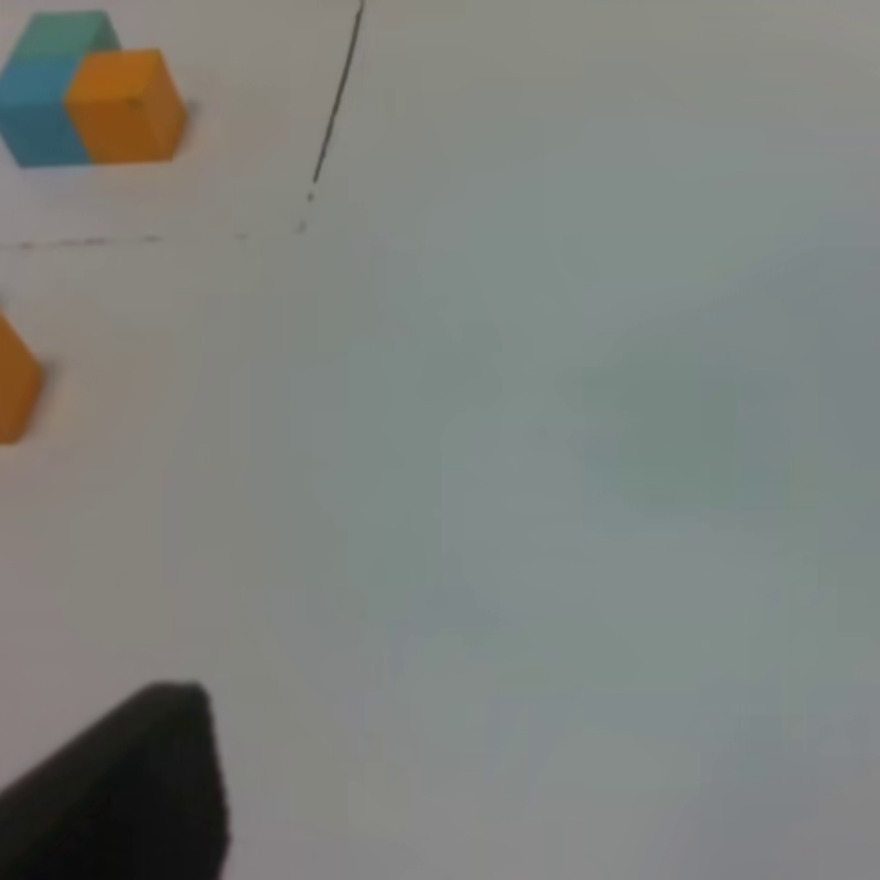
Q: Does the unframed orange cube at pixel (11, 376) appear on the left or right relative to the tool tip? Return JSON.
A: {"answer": "left"}
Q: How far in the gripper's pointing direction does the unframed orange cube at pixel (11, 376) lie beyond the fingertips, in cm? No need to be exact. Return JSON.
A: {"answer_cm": 33}
